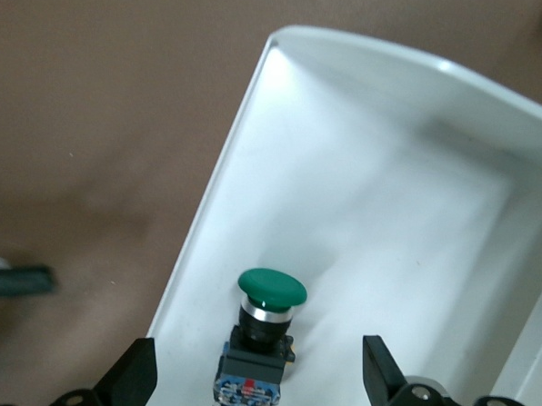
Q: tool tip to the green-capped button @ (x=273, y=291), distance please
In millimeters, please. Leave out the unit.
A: 39
